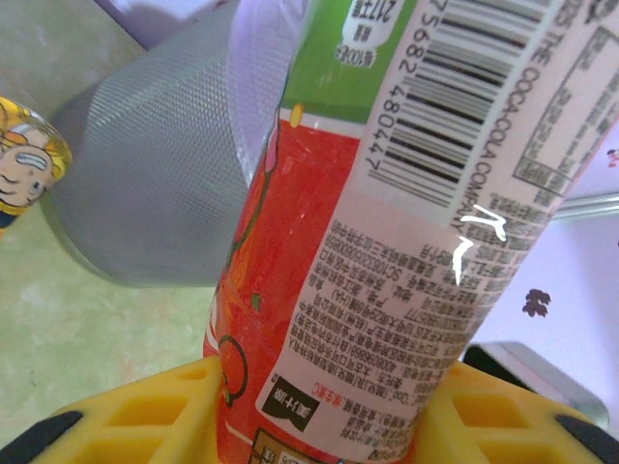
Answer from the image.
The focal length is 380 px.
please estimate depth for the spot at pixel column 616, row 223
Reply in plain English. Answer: The distance between the lens and the spot at pixel column 616, row 223 is 73.4 cm.
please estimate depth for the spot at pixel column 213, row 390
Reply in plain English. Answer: The distance between the lens and the spot at pixel column 213, row 390 is 7.2 cm.
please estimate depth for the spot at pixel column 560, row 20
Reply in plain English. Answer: The distance between the lens and the spot at pixel column 560, row 20 is 4.5 cm.
